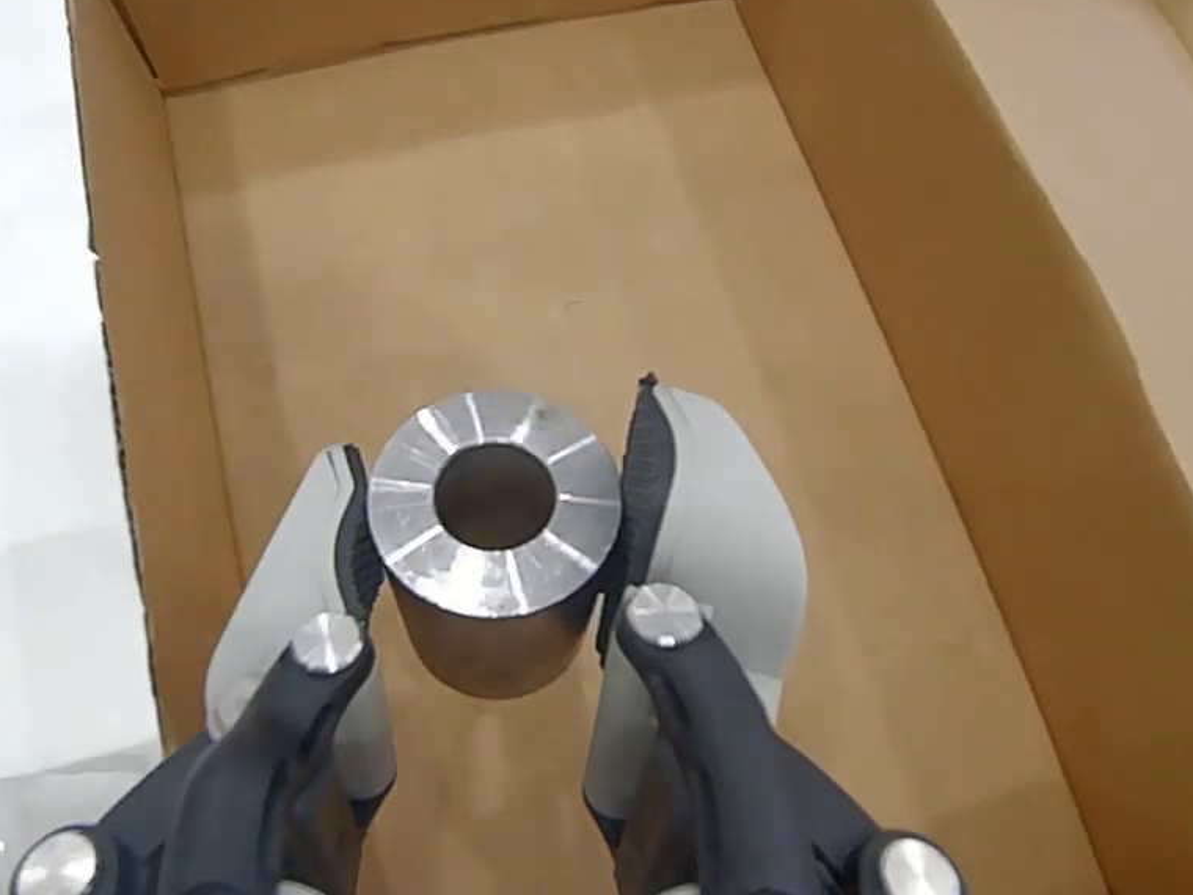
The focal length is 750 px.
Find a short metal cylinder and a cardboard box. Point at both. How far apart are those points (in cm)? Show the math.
Short metal cylinder: pixel (488, 610), depth ≈ 10.2 cm
Cardboard box: pixel (886, 132), depth ≈ 21.1 cm
Offset in the image plane ≈ 15.5 cm
Depth offset = 21.1 - 10.2 = 10.9 cm
Straight-line distance = √(offset in the image plane² + depth offset²) = √(15.5² + 10.9²) = 18.9 cm
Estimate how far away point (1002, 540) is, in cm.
20.0
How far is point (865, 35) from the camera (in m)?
0.209
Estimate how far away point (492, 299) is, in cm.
22.5
